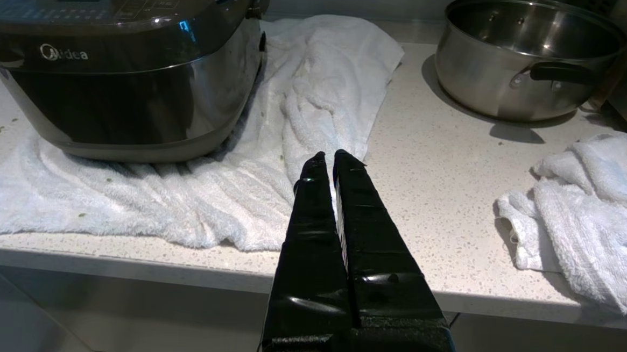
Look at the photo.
1. 100mm — is the cooker at [118, 70] closer than that to the camera? Return a boolean.
false
2. Find the depth of point [55, 245]. Give it in mm. Digits only.
358
3. How far into the scene is point [482, 250], counting from the camera (mm)? Digits only.
371
4. Determine whether point [595, 122] is positioned farther from the camera than point [171, 277]. Return a boolean.
true
5. How much more distant from the viewpoint is point [396, 83] than point [131, 69] (mm)? Digits only.
299
6. Is point [129, 67] less than 500mm away from where the picture was taken? Return a boolean.
true
7. Please estimate how far point [396, 83] lies from the cooker at [118, 70]. Give it in mm. Digits only.
444
8. Kindly provide the distance between point [595, 122] and point [482, 250]. Give it in mm. Digits only.
344
